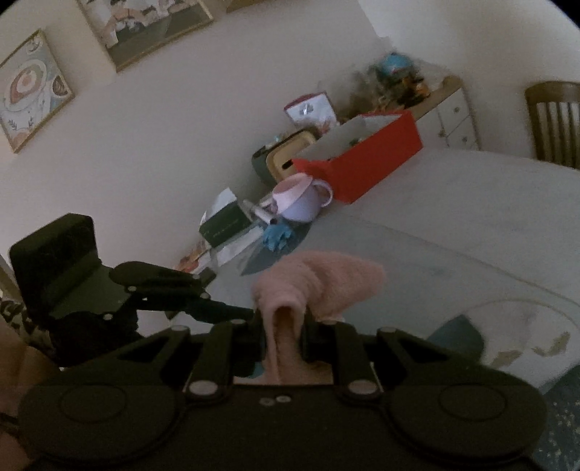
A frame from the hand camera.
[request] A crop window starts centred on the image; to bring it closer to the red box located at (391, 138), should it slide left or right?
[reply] Right
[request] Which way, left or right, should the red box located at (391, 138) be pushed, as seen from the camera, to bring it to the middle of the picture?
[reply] Left
